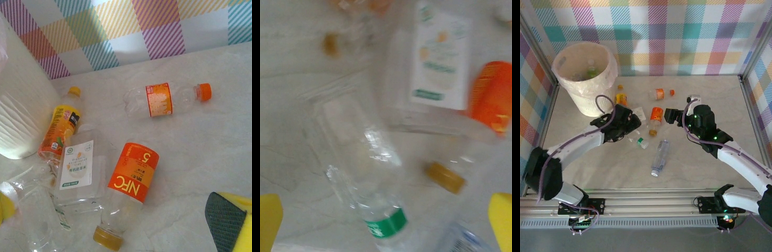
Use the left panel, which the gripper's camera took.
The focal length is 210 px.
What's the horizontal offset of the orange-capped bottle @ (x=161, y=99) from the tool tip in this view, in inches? 4.2 inches right
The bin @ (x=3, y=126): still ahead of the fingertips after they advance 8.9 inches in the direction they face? Yes
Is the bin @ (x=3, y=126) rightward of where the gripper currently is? No
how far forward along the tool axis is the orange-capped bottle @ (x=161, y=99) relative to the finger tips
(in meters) About 0.286 meters
